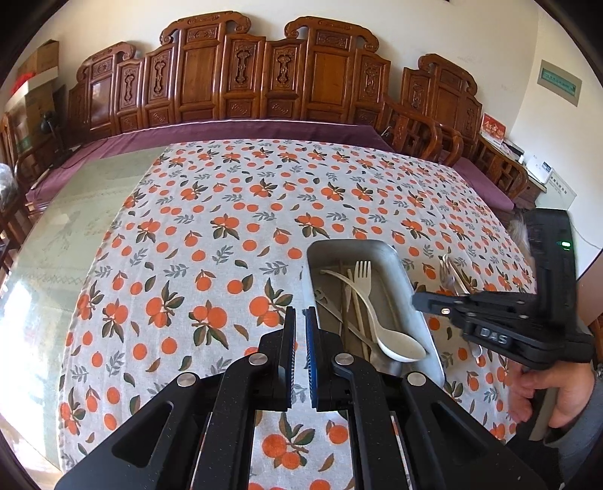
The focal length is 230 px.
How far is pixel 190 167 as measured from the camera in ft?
1.537

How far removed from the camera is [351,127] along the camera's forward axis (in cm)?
108.7

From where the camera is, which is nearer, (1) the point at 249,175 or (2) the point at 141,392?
(2) the point at 141,392

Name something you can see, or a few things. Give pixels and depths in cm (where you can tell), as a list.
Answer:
- bare glass-topped strip (64, 226)
- metal tray (405, 281): 26.2 cm
- cream spoon (400, 345): 22.3 cm
- cream fork (364, 277): 30.5 cm

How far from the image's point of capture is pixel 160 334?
228 millimetres

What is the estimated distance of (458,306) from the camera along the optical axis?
5.97 inches

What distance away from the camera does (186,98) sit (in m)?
0.934

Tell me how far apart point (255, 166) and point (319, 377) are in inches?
19.34

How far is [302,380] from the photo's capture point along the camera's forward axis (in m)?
0.222

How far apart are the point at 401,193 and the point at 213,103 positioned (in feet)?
3.585

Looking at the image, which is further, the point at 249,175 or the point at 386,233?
the point at 249,175

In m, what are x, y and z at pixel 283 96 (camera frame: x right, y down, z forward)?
(-0.093, -0.846, 1.014)

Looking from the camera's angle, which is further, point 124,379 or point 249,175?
point 249,175

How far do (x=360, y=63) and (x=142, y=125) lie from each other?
1.297 meters

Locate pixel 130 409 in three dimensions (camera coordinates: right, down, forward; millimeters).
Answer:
(-188, 169, 160)

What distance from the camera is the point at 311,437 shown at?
181mm

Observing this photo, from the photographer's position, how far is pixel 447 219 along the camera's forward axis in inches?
18.00

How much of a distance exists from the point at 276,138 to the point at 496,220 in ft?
2.875
